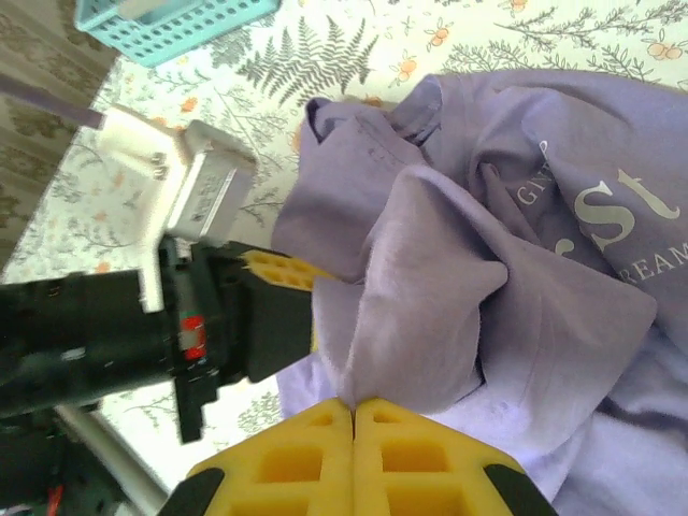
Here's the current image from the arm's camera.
distant one of the t-shirt seen at (602, 215), pixel (10, 219) ... pixel (10, 219)
nearest pick (pixel (162, 284), pixel (399, 361)) ... pixel (399, 361)
viewer distance to pixel (343, 420) ... 7.9 cm
